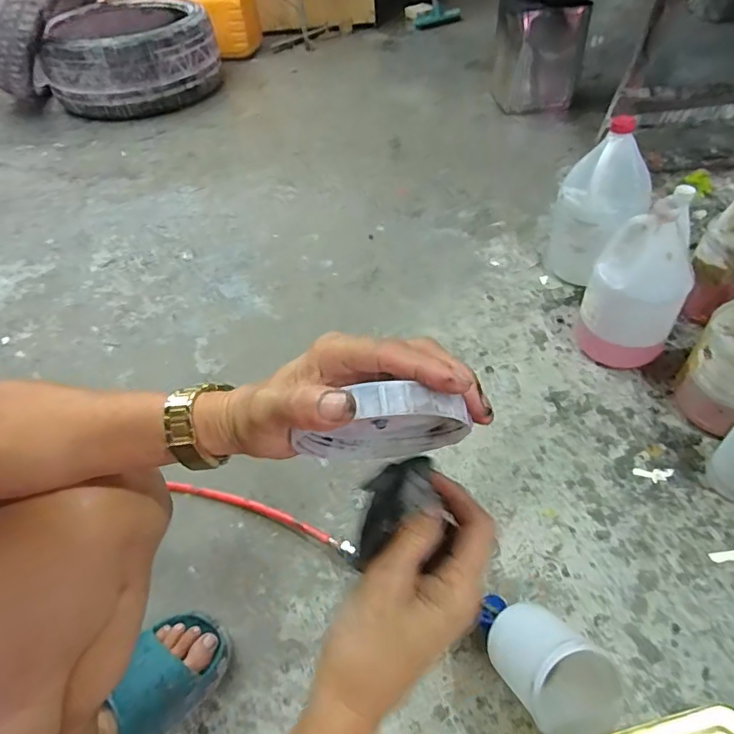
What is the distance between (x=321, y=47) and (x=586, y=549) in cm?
228.3

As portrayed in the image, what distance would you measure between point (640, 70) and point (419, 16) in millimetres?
1448

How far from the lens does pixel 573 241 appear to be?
3.321 ft

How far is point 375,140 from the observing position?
1587 millimetres

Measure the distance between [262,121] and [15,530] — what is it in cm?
169.0

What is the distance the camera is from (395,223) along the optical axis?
1.272 meters

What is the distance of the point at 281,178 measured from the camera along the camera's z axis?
4.843 feet

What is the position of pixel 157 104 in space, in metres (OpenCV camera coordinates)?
(-0.739, -0.926, 1.792)

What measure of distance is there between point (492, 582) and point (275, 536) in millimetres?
315

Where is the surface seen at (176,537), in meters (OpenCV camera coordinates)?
(-0.285, 0.255, 0.762)

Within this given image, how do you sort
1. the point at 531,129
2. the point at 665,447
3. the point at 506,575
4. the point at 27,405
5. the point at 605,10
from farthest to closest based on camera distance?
the point at 605,10 > the point at 531,129 > the point at 665,447 > the point at 506,575 > the point at 27,405

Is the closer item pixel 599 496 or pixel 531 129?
pixel 599 496

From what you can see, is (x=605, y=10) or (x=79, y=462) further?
(x=605, y=10)

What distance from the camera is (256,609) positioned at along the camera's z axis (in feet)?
2.237

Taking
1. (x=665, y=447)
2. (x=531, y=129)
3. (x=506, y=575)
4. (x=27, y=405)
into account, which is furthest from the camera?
(x=531, y=129)

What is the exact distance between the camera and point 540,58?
1607 mm

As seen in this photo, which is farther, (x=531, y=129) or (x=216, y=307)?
(x=531, y=129)

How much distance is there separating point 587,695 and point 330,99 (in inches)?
73.23

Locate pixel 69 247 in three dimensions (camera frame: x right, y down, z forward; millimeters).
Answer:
(-753, -302, 1287)

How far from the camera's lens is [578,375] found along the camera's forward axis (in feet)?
3.018

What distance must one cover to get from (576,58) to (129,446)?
180.0cm

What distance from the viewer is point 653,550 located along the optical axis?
0.707 meters

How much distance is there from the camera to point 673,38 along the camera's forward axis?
6.815ft
